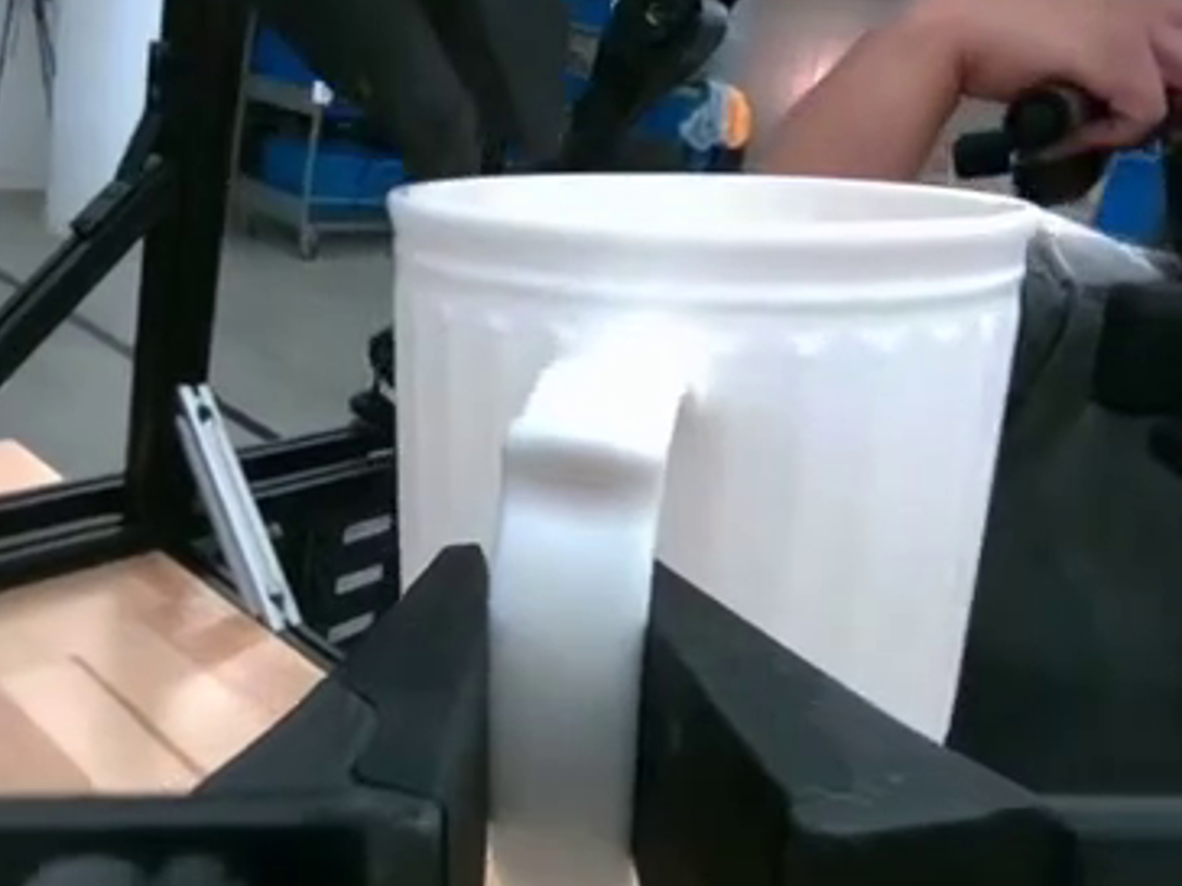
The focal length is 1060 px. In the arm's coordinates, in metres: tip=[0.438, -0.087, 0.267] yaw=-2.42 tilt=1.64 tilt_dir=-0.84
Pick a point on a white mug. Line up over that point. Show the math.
White mug: pixel (703, 345)
Spot straight below the gripper: (558, 599)
Gap right in the picture ≈ 0.011 m
Gap up in the picture ≈ 0.004 m
Picture right, in the arm's axes = (cos(yaw), sin(yaw)) = (cos(-2.42), sin(-2.42)) = (-0.751, -0.661)
Picture up, in the arm's axes = (-sin(yaw), cos(yaw)) = (0.661, -0.751)
Move = gap right * picture right + gap up * picture up = 0.011 * (-0.751, -0.661) + 0.004 * (0.661, -0.751) = (-0.006, -0.010) m
New position = tip + move = (0.438, -0.087) + (-0.006, -0.010) = (0.432, -0.097) m
Distance to move = sqrt((-0.006)^2 + (-0.010)^2) = 0.012 m
Lined up to begin with (within 0.02 m)? 0.012 < 0.02, so yes
